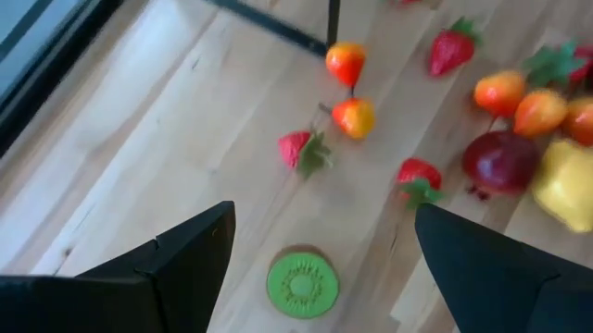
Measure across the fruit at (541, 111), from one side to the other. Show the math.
Actual size: about 3.4 cm
Opposite edges: (541, 89), (541, 133)
Size in pixels = 133 - 89 = 44 px
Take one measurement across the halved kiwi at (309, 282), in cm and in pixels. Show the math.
Actual size: about 4.9 cm
Opposite edges: (267, 282), (338, 282)
Size in pixels = 338 - 267 = 71 px
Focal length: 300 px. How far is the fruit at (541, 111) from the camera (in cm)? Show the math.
Distance = focal length * actual size / size in pixels = 300 * 3.4 / 44 = 23.2 cm
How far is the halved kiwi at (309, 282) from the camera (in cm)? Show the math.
Distance = focal length * actual size / size in pixels = 300 * 4.9 / 71 = 20.7 cm
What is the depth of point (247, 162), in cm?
26.1
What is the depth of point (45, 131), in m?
0.281
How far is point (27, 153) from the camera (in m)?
0.278
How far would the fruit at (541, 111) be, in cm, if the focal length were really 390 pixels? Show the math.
Distance = focal length * actual size / size in pixels = 390 * 3.4 / 44 = 30.1 cm
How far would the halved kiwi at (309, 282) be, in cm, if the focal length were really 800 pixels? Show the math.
Distance = focal length * actual size / size in pixels = 800 * 4.9 / 71 = 55.2 cm
